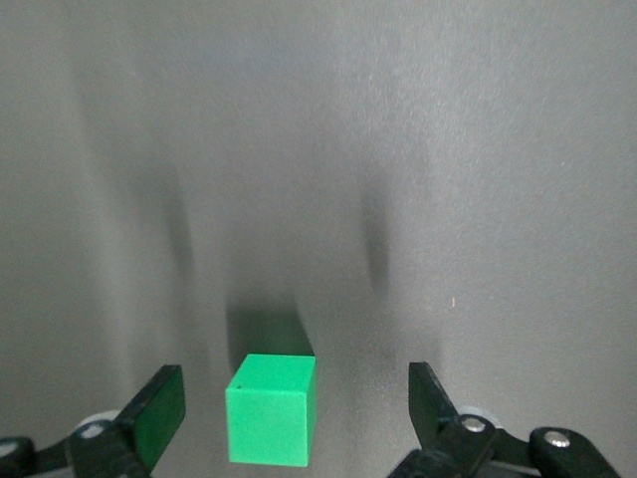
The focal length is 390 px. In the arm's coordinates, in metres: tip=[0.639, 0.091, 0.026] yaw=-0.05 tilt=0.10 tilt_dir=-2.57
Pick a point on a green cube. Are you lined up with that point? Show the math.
Green cube: at (272, 409)
Spot straight below the gripper: (297, 389)
Error right in the picture ≈ -0.010 m
Error up in the picture ≈ -0.003 m
Picture right, in the arm's axes = (cos(yaw), sin(yaw)) = (cos(-0.05), sin(-0.05)) = (0.999, -0.050)
Picture up, in the arm's axes = (-sin(yaw), cos(yaw)) = (0.050, 0.999)
Move = error right * picture right + error up * picture up = -0.010 * (0.999, -0.050) + (-0.003) * (0.050, 0.999) = (-0.010, -0.002) m
Target = tip + move = (0.639, 0.091) + (-0.010, -0.002) = (0.629, 0.089) m
Distance to move = sqrt((-0.010)^2 + (-0.002)^2) = 0.010 m
Lined up (within 0.02 m)? 0.010 < 0.02, so yes
